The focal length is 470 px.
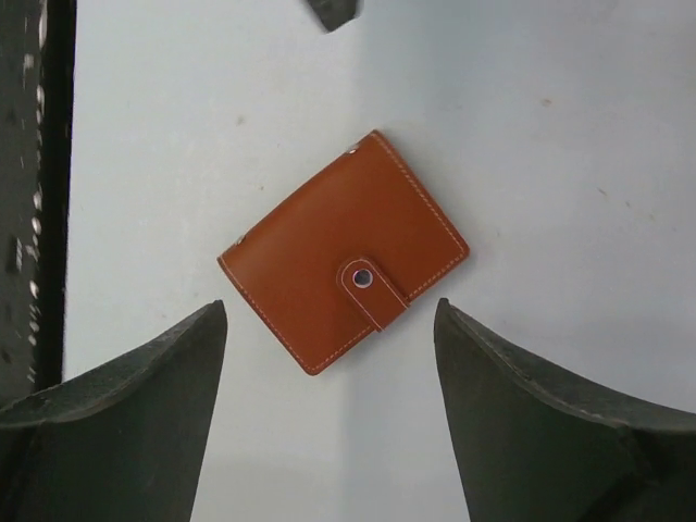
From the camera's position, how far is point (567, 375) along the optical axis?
0.300ft

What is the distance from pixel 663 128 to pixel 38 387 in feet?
1.194

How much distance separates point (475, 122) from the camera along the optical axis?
250 millimetres

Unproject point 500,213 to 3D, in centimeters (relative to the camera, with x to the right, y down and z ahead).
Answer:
(8.2, -2.5, 25.4)

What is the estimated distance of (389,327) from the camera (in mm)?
254

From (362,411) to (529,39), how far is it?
0.715 feet

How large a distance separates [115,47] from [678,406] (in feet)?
1.189

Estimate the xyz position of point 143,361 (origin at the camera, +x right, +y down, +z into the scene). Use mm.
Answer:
(-42, 21, 94)

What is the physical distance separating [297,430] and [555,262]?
167 millimetres

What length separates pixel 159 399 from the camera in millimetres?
89

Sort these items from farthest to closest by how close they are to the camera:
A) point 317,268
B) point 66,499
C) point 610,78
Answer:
point 610,78
point 317,268
point 66,499

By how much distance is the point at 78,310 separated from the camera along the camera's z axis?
243mm

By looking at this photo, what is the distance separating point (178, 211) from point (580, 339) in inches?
8.99

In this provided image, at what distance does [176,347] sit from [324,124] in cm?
17.1

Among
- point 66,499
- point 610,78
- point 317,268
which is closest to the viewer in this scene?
point 66,499

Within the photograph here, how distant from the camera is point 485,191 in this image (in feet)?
0.830

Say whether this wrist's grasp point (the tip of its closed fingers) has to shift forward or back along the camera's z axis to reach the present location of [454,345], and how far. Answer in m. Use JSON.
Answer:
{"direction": "back", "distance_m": 0.024}

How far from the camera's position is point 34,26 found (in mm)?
231

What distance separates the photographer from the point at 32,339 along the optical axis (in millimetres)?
240

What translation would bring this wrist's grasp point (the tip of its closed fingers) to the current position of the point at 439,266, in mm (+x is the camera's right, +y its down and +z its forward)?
(52, -14, 87)

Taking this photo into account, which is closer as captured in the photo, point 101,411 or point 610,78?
point 101,411

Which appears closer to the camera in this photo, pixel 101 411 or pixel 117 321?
pixel 101 411

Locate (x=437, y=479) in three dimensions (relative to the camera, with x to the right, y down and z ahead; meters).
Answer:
(0.049, 0.121, 0.261)

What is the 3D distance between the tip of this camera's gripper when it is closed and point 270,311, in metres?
0.088

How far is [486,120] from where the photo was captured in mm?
251

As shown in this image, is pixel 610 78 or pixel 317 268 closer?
pixel 317 268

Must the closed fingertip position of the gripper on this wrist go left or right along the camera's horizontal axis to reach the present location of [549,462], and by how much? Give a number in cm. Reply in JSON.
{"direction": "right", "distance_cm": 3.7}
